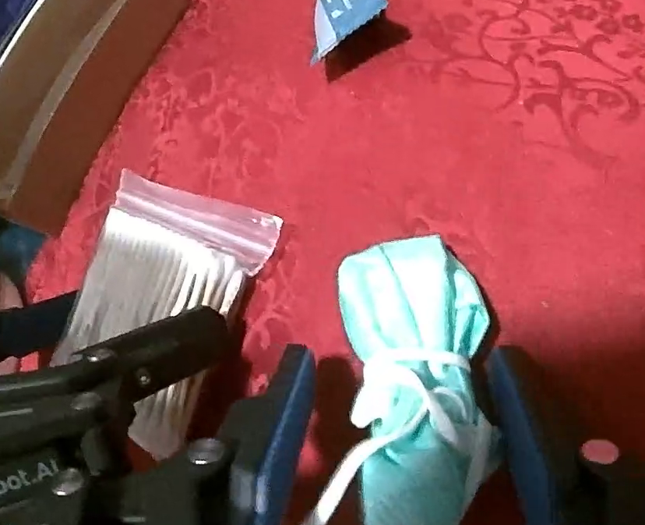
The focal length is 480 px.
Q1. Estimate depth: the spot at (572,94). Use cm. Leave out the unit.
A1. 13.0

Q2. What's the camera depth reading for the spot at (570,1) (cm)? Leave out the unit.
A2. 14.2

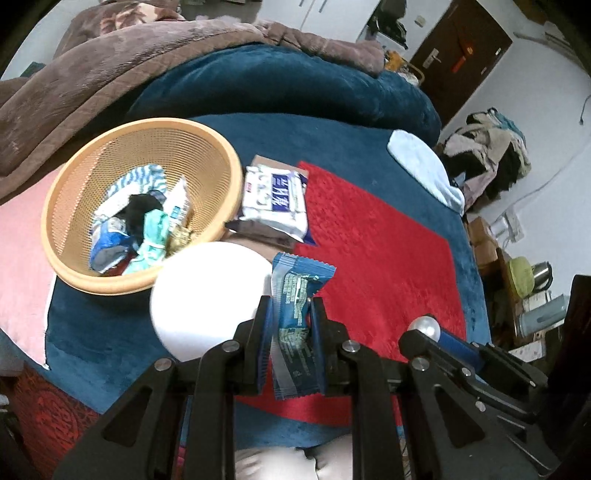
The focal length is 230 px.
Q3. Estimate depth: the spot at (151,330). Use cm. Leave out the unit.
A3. 22.5

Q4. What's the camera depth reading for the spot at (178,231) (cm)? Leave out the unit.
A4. 26.3

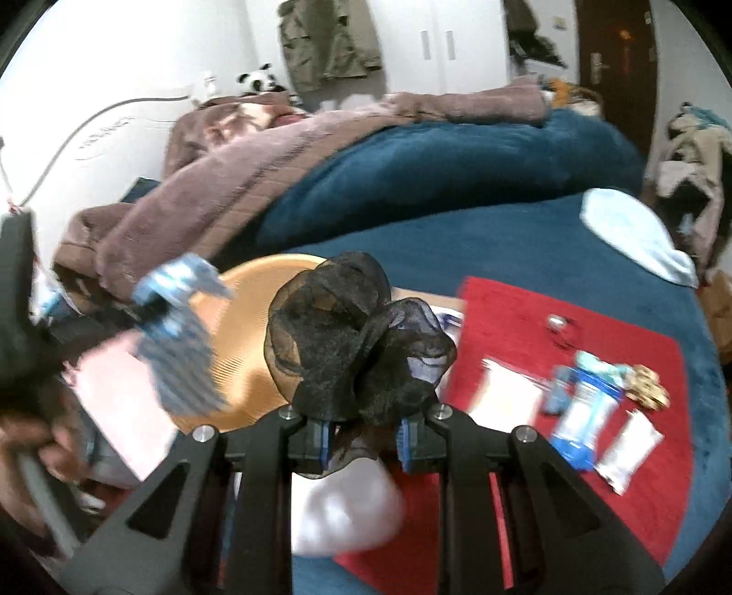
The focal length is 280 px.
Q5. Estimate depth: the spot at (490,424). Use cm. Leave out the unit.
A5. 25.3

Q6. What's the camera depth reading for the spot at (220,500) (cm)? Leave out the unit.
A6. 4.8

